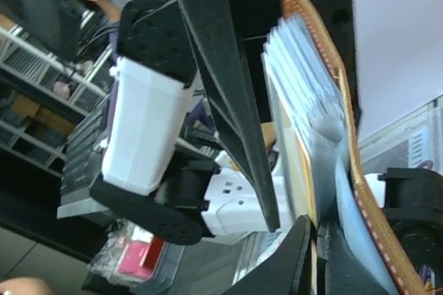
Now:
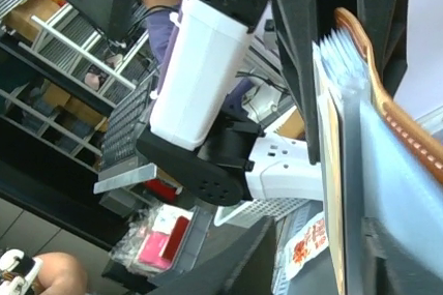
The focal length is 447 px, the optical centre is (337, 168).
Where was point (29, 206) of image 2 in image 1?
[2, 221]
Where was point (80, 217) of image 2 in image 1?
[56, 230]
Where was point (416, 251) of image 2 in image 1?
moved
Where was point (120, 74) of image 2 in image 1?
[90, 81]
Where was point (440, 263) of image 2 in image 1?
moved
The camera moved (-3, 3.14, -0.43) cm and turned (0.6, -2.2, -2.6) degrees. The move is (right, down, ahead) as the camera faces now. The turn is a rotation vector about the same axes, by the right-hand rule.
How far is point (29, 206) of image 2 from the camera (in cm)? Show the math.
Match in image 1: (2, 221)
Lens distortion: too large to triangulate
Depth ≈ 352.2 cm
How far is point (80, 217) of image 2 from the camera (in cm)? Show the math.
Match in image 1: (56, 230)
Lens distortion: small
Without the rotation = (56, 230) rotated by (-0.6, 2.2, 2.6) degrees = (76, 221)
Parallax in x = 76 - 80 = -4 px, too small to triangulate
Depth ≈ 379.5 cm
